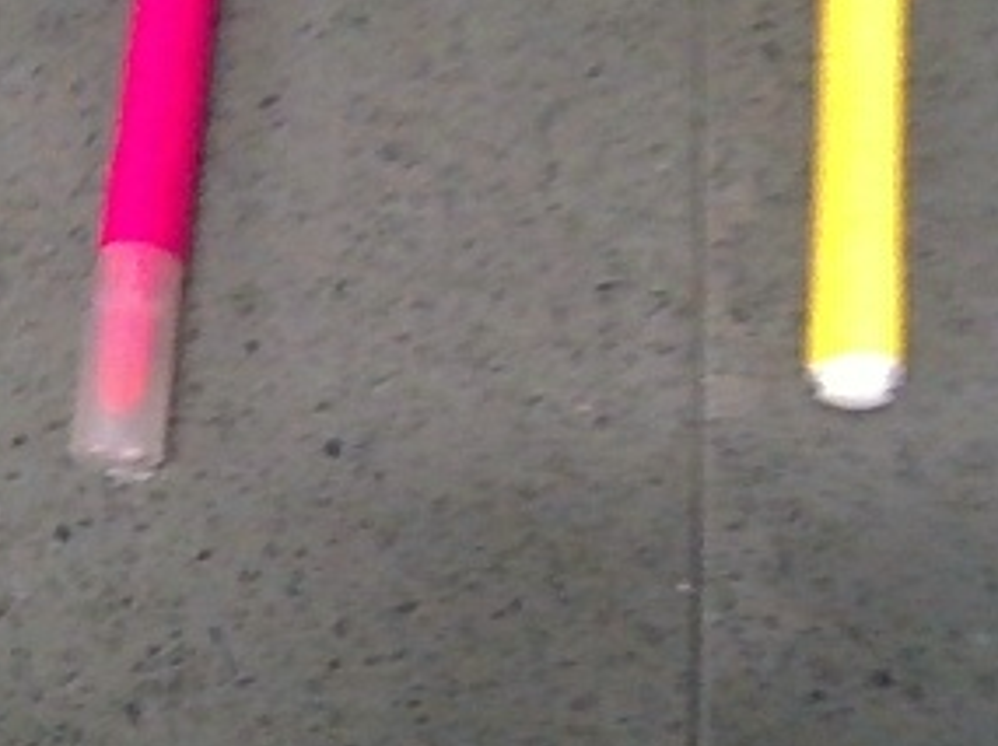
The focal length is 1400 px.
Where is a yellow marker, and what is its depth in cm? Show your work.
Pixel: (856, 274)
Endpoints: (819, 81), (906, 82)
Size in the image = √((906 - 819)² + (82 - 81)²) = 87 px
Actual size ≈ 1.5 cm
Distance from the camera = focal length × actual size / size in the image = 1400 × 1.5 / 87 = 24.1 cm
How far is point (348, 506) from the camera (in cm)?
23.3
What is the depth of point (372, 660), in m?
0.23
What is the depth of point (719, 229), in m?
0.25
